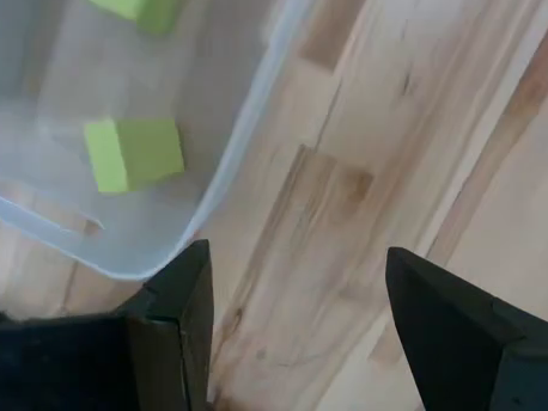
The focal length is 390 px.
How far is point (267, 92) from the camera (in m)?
0.204
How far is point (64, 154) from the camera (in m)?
0.219
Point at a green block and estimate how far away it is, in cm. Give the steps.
Location: (134, 146)
Edges: (128, 120), (142, 187)
Size in the image = √((142 - 128)² + (187 - 120)²) = 68 px
True size ≈ 2.7 cm
Distance from the camera = focal length · true size / size in the image = 390 · 2.7 / 68 = 15.5 cm
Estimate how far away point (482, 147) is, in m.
0.193
